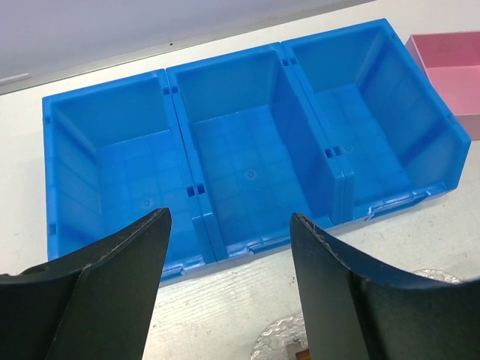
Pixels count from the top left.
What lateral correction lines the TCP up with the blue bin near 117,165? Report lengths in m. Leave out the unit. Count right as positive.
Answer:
-0.178
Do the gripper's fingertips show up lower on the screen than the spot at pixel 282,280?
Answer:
no
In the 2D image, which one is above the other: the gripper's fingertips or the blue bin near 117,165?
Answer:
the blue bin near 117,165
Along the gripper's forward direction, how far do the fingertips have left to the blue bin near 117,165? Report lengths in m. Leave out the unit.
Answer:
0.213
